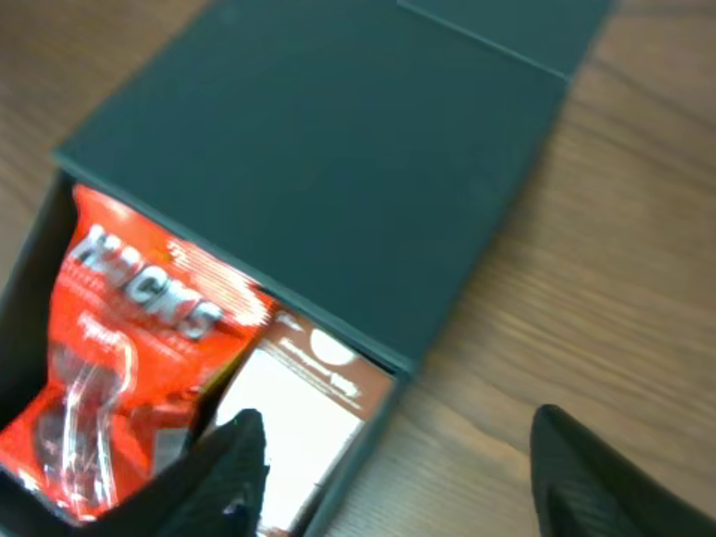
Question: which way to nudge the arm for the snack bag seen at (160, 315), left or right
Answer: left

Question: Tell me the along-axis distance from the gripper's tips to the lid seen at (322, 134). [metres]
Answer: 0.174

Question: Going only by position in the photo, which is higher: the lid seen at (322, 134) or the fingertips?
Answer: the lid seen at (322, 134)

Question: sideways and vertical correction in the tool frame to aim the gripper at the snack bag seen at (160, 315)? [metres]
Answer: left by 0.112 / down by 0.047

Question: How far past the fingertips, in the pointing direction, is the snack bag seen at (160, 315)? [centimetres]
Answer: 12.8

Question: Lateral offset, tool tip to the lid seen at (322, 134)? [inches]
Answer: left by 1.4

